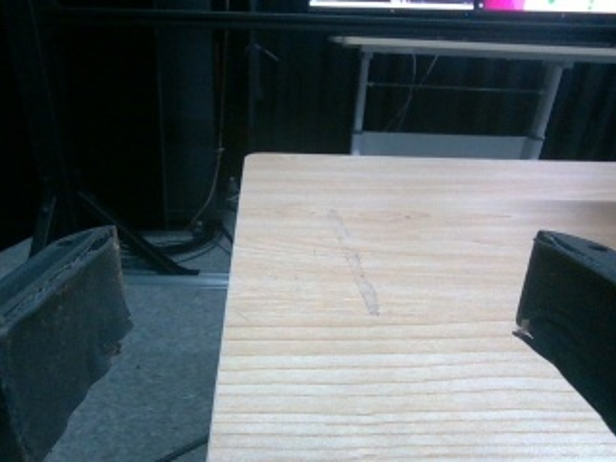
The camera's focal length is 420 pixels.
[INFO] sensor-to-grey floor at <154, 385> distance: 74.3 centimeters
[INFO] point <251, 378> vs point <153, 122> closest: point <251, 378>
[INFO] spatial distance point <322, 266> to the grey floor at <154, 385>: 61.4 centimeters
